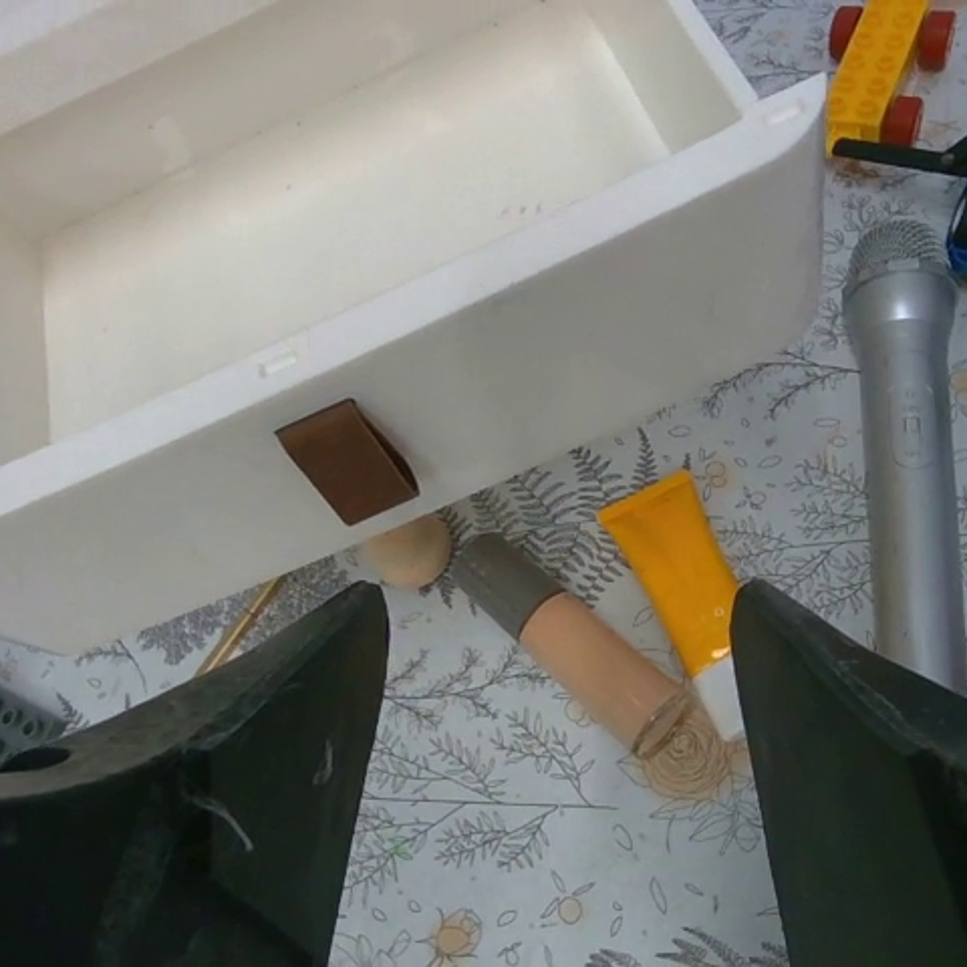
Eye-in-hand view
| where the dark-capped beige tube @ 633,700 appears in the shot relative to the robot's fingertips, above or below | below |
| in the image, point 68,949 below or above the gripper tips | below |
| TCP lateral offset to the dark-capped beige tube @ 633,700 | right by 2.8 cm |
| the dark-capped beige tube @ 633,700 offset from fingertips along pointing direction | 7.2 cm |
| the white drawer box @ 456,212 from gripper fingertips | 18.2 cm |
